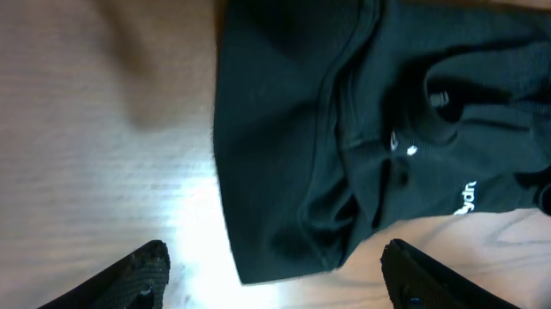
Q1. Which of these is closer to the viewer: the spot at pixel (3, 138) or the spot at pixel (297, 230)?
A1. Closer: the spot at pixel (3, 138)

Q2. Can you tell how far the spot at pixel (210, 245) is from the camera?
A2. It's 191 millimeters away.

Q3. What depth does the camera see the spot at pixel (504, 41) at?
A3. 185 millimeters, roughly.

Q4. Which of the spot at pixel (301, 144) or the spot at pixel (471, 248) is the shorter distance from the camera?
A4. Closer: the spot at pixel (301, 144)

